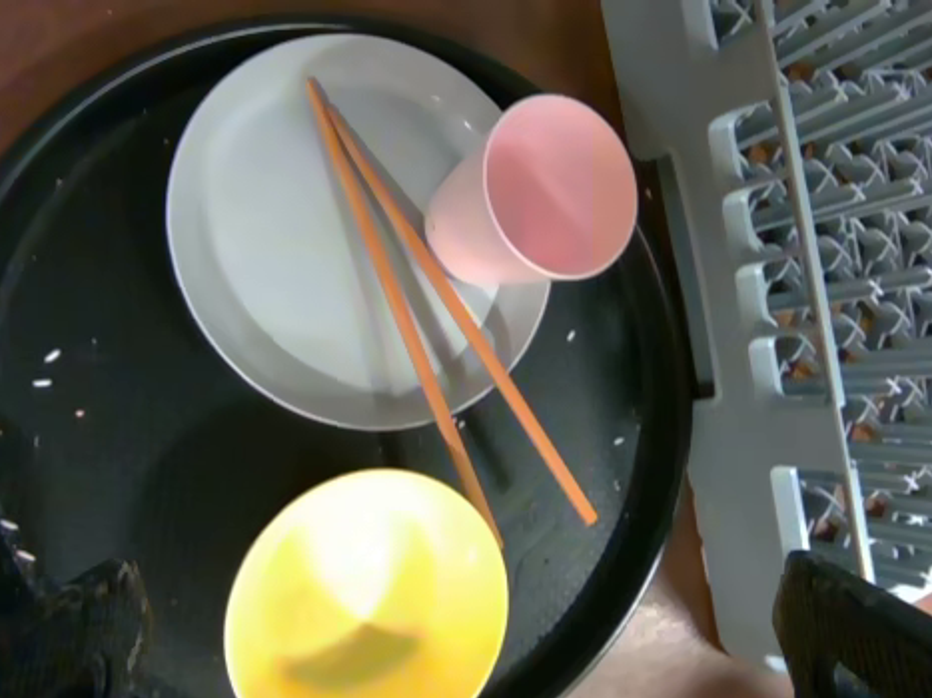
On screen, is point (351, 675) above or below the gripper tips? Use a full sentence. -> Point (351, 675) appears below the gripper tips in the picture.
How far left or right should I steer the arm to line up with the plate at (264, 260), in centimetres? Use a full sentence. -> The left/right displacement of the plate at (264, 260) relative to the tool tip is 9.4 centimetres to the left.
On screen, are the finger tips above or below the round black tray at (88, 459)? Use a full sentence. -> The finger tips appear below the round black tray at (88, 459) in the camera image.
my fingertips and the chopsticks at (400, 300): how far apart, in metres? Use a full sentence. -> The gap from the gripper tips to the chopsticks at (400, 300) is around 0.227 metres.
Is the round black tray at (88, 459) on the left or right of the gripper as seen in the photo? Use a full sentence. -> For alignment with the round black tray at (88, 459), the direction of travel is left.
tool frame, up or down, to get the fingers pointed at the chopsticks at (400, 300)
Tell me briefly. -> Go down.
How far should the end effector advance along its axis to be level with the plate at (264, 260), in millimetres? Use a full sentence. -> Moving straight along its axis, the tool tip reaches the level of the plate at (264, 260) after 219 millimetres.
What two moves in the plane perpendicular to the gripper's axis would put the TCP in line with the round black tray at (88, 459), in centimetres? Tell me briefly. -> Move 15.7 centimetres to the left and 8.3 centimetres down.
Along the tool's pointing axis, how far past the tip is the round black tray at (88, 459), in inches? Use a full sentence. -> The axial distance from the jaws to the round black tray at (88, 459) is 5.9 inches.
